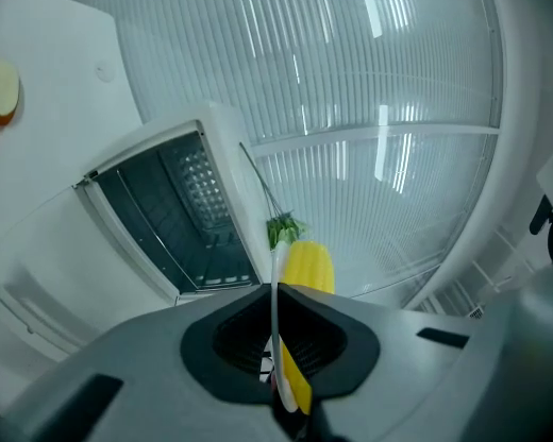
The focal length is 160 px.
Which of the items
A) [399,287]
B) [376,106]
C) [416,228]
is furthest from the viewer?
[399,287]

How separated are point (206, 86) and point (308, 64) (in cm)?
25.0

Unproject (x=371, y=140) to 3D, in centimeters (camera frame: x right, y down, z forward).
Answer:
(28.6, -23.2, 40.3)

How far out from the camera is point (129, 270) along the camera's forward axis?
0.248 metres

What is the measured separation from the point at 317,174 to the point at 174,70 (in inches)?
18.88

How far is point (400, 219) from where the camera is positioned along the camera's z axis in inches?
24.60

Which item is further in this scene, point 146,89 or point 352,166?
point 352,166

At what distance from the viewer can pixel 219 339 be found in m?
0.057

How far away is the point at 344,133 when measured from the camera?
38.0 cm

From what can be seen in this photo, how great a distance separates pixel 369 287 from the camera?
1.005 m

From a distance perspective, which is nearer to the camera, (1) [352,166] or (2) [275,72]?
(2) [275,72]

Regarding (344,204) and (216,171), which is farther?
(344,204)

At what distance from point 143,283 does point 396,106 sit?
0.790 m

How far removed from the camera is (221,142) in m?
0.148

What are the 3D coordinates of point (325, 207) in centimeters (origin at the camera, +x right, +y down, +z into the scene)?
(17.3, -4.5, 54.6)

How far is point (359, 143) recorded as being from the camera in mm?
408

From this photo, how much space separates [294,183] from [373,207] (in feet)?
1.121

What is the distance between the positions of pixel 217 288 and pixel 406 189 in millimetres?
723

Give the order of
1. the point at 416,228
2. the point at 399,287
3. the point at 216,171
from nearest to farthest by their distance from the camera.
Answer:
the point at 216,171, the point at 416,228, the point at 399,287

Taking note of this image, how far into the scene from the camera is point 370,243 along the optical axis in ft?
2.302

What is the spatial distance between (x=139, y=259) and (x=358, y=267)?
3.038 feet

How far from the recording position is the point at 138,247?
25.9 centimetres

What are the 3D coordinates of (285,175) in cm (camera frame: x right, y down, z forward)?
(2.7, -13.2, 45.7)
